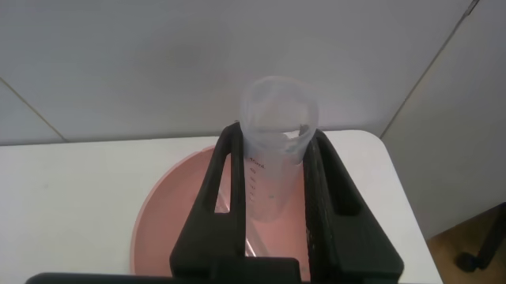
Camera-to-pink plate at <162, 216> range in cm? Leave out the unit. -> 19.8
